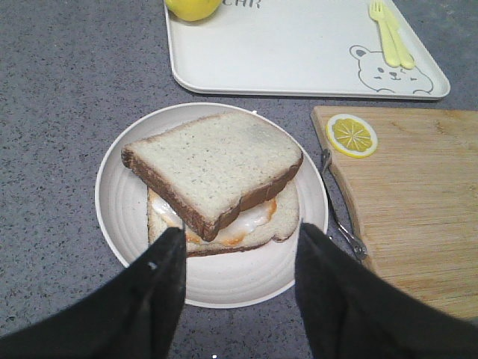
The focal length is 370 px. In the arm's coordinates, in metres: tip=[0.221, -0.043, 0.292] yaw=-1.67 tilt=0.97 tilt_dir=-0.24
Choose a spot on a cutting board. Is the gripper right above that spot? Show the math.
Cutting board: at (411, 194)
Spot straight below the gripper: (177, 351)
Error right in the image: about 0.217 m
Error up in the image: about 0.149 m
Image right, in the arm's axes = (cos(yaw), sin(yaw)) = (cos(-1.67), sin(-1.67)) = (-0.099, -0.995)
Image up, in the arm's axes = (-sin(yaw), cos(yaw)) = (0.995, -0.099)
Move = error right * image right + error up * image up = 0.217 * (-0.099, -0.995) + 0.149 * (0.995, -0.099) = (0.127, -0.231) m
Target = tip + move = (0.221, -0.043) + (0.127, -0.231) = (0.348, -0.274) m
Distance to move = sqrt(0.127^2 + (-0.231)^2) = 0.264 m
Lined up (within 0.02 m)? 0.264 >= 0.02, so no
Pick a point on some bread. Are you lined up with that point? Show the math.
Bread: at (214, 166)
Spot straight below the gripper: (177, 351)
Error right in the image: about 0.010 m
Error up in the image: about 0.128 m
Image right, in the arm's axes = (cos(yaw), sin(yaw)) = (cos(-1.67), sin(-1.67)) = (-0.099, -0.995)
Image up, in the arm's axes = (-sin(yaw), cos(yaw)) = (0.995, -0.099)
Move = error right * image right + error up * image up = 0.010 * (-0.099, -0.995) + 0.128 * (0.995, -0.099) = (0.126, -0.023) m
Target = tip + move = (0.221, -0.043) + (0.126, -0.023) = (0.347, -0.066) m
Distance to move = sqrt(0.126^2 + (-0.023)^2) = 0.128 m
Lined up (within 0.02 m)? 0.128 >= 0.02, so no
